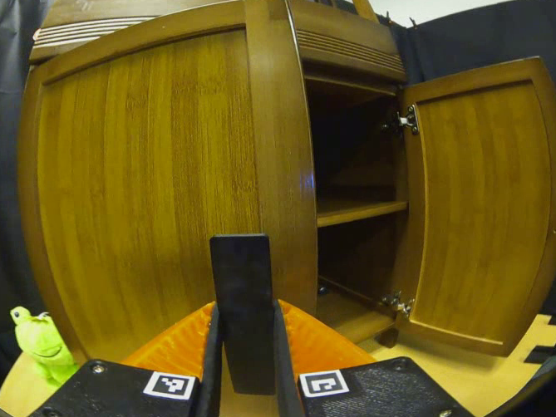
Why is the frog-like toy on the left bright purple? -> It isn't purple; it's bright green.
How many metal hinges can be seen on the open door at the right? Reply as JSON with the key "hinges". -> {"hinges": 2}
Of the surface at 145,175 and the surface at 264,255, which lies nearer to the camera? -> The surface at 264,255.
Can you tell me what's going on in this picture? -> A gripper with black fingers and orange parts holds a dark upright block in front of a wooden cabinet whose right door is open, with a green toy off to the left.
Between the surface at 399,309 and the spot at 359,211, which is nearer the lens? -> The spot at 359,211.
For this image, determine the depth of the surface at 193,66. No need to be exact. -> Roughly 14 centimeters.
